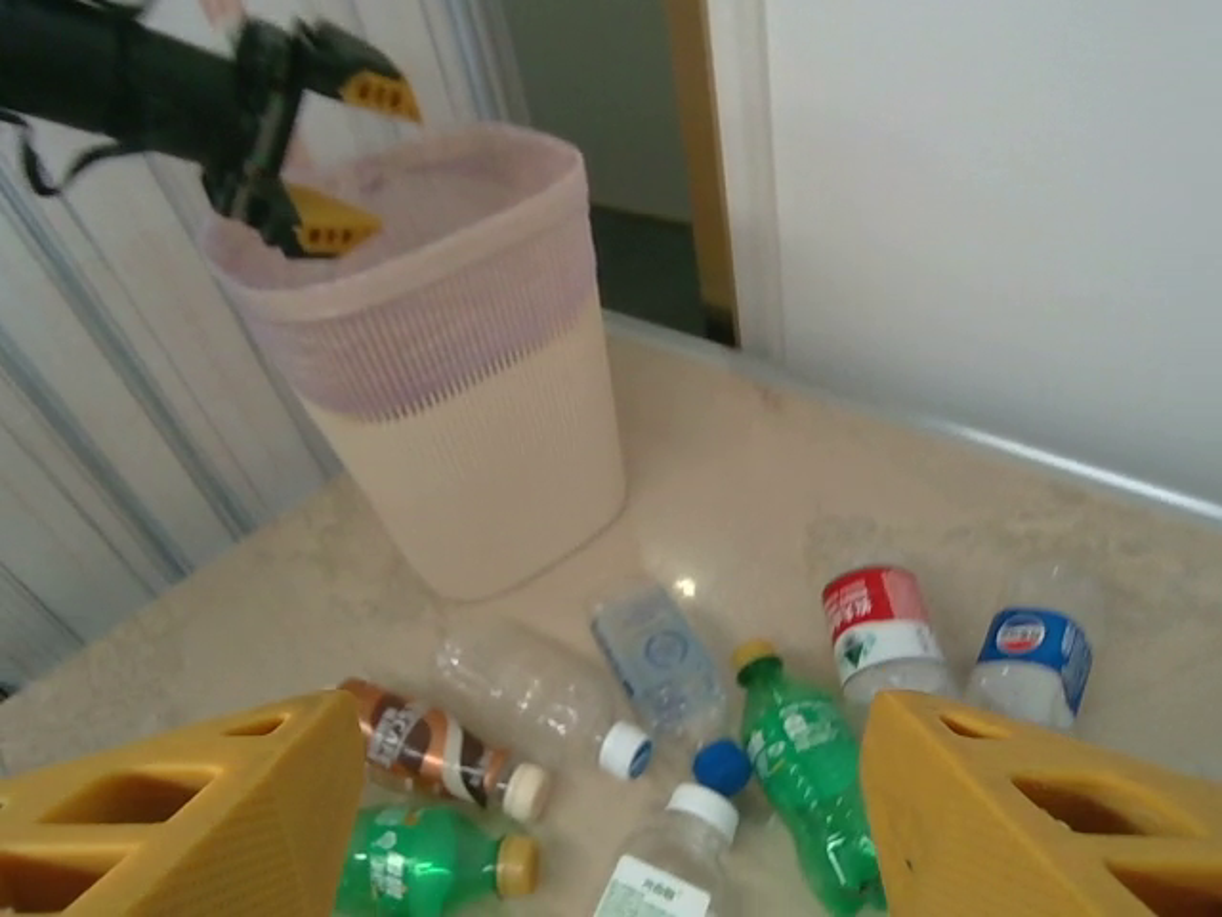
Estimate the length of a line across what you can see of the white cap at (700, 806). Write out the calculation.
Physical size ≈ 3.7 cm
Edge pixels: (675, 793), (736, 824)
Size in pixels = √((736 − 675)² + (824 − 793)²) = 68 px
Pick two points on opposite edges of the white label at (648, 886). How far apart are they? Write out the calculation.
Physical size ≈ 4.8 cm
Edge pixels: (606, 886), (697, 886)
Size in pixels = 697 − 606 = 91 px
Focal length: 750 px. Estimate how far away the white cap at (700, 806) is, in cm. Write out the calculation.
Distance = focal length × physical size / size in pixels = 750 × 3.7 / 68 = 40.8 cm
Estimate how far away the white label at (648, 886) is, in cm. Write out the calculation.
Distance = focal length × physical size / size in pixels = 750 × 4.8 / 91 = 39.6 cm
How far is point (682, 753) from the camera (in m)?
0.465
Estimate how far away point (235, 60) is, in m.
0.391
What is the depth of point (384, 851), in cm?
41.2
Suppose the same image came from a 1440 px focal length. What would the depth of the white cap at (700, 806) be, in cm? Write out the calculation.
Distance = focal length × physical size / size in pixels = 1440 × 3.7 / 68 = 78.4 cm
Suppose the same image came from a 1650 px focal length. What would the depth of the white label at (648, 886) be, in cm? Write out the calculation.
Distance = focal length × physical size / size in pixels = 1650 × 4.8 / 91 = 87.0 cm
